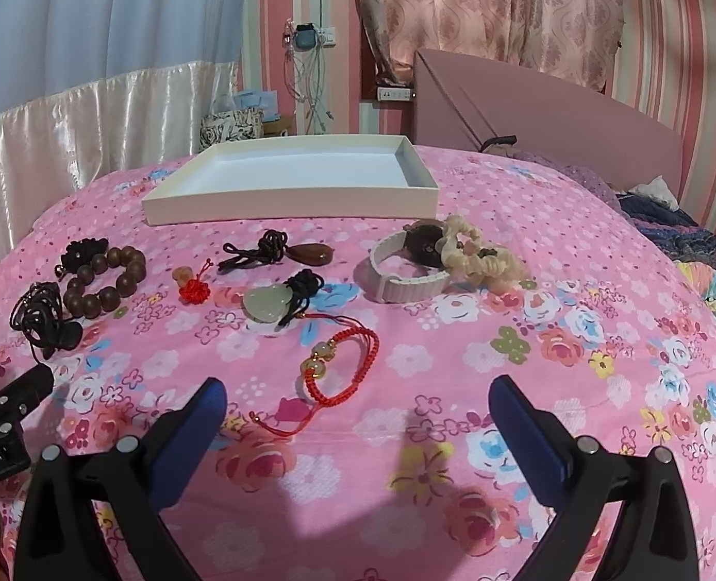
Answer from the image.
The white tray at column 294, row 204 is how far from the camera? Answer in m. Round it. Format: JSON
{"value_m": 0.30}
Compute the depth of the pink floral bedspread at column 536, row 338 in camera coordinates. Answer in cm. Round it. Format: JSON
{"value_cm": 19}
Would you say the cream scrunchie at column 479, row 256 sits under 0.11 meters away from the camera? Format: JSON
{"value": false}
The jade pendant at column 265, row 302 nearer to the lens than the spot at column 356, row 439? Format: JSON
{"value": false}
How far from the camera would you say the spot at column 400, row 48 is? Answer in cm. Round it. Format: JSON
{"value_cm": 108}
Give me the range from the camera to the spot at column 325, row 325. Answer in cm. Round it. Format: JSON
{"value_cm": 20}
